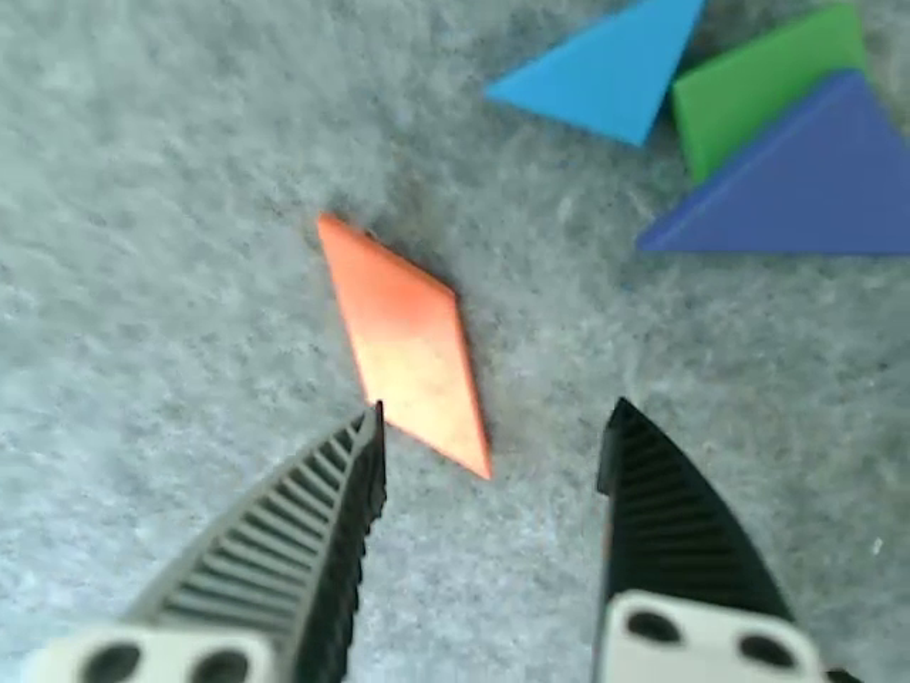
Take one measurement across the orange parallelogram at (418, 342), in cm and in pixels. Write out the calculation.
Physical size: about 2.7 cm
Edge pixels: (354, 360), (462, 330)
Apparent size = sqrt((462 - 354)^2 + (360 - 330)^2) = 112 px
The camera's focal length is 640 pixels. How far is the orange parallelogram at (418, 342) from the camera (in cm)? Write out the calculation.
Depth = focal length * physical size / apparent size = 640 * 2.7 / 112 = 15.4 cm
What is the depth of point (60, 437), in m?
0.165
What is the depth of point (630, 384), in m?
0.157
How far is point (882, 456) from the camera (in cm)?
16.4
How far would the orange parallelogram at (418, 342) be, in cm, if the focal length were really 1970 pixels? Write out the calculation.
Depth = focal length * physical size / apparent size = 1970 * 2.7 / 112 = 47.5 cm
